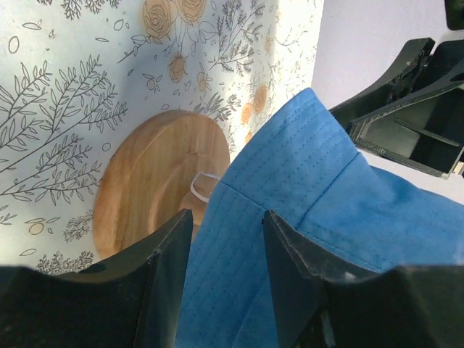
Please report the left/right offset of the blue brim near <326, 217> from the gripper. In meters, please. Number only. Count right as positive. +0.052
